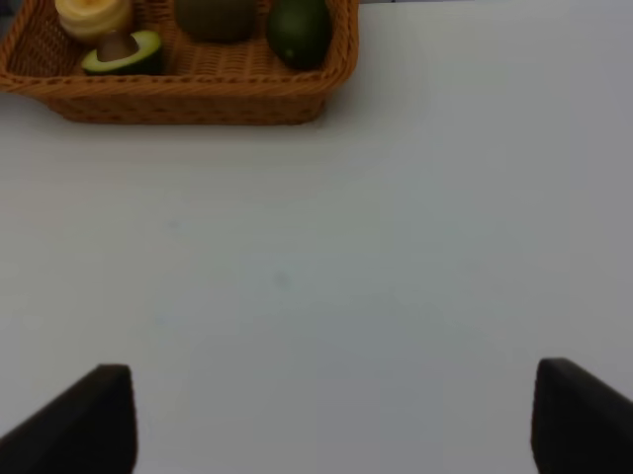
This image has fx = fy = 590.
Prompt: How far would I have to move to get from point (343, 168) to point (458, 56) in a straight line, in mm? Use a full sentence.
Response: The Euclidean distance from point (343, 168) to point (458, 56) measures 173 millimeters.

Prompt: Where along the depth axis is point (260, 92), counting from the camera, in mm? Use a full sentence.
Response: Point (260, 92) sits 451 millimeters from the camera.

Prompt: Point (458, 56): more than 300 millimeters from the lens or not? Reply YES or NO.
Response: YES

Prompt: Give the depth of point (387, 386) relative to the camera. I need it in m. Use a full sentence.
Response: The distance between the lens and point (387, 386) is 0.380 meters.

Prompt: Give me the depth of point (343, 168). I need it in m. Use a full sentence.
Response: Point (343, 168) sits 0.488 meters from the camera.

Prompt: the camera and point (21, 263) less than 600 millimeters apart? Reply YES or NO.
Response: YES

